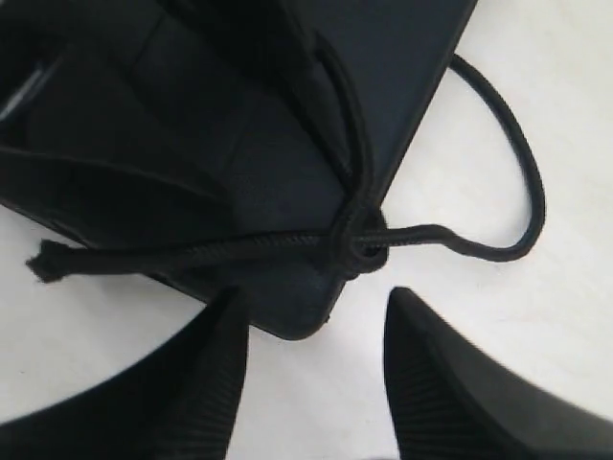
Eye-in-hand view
**Question:** Which of the surface at [527, 59] and the knot at pixel [356, 248] is the camera farther from?
**Answer:** The surface at [527, 59]

**Question:** Which of the surface at [429, 191] and the surface at [385, 35] is the camera farther from?
**Answer:** The surface at [429, 191]

**Question:** Which of the surface at [507, 195] and the surface at [307, 267] is the camera farther from?
**Answer:** The surface at [507, 195]

